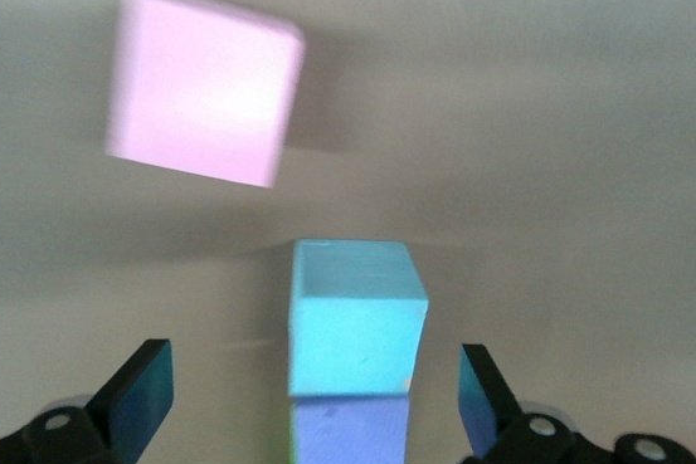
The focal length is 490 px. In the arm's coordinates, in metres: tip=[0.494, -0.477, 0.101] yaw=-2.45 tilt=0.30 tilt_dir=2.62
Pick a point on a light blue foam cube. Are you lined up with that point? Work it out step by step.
Light blue foam cube: pixel (356, 317)
Going straight down, the gripper lands at: (306, 225)
Error right in the image ≈ 0.020 m
Error up in the image ≈ -0.019 m
Image right, in the arm's axes = (cos(yaw), sin(yaw)) = (cos(-2.45), sin(-2.45)) = (-0.770, -0.638)
Image up, in the arm's axes = (-sin(yaw), cos(yaw)) = (0.638, -0.770)
Move = error right · image right + error up · image up = 0.020 · (-0.770, -0.638) + (-0.019) · (0.638, -0.770) = (-0.028, 0.002) m
Goal = tip + move = (0.494, -0.477) + (-0.028, 0.002) = (0.466, -0.475) m
Distance to move = √((-0.028)² + 0.002²) = 0.028 m
Lined up (within 0.02 m)? 0.028 ≥ 0.02, so no
